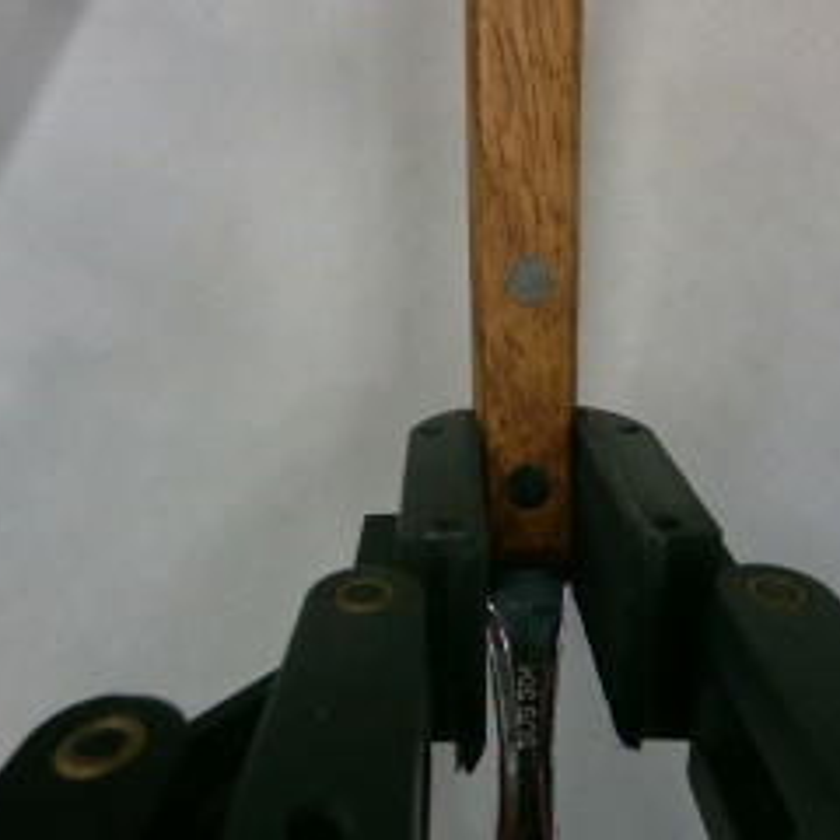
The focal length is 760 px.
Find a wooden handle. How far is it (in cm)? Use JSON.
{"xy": [516, 418], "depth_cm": 8.6}
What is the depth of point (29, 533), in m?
0.123
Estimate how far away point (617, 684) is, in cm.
7.5
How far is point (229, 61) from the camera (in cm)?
13.1
